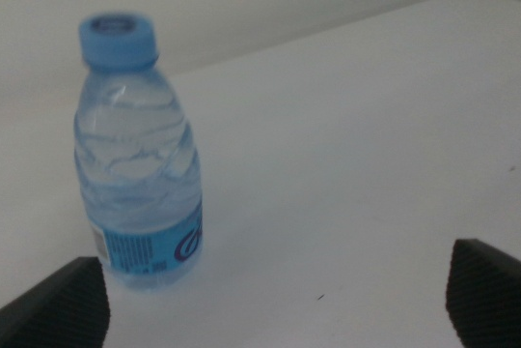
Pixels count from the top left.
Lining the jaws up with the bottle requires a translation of 6.0 cm to the left and 0.8 cm up.
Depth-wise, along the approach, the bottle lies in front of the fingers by 9.4 cm.
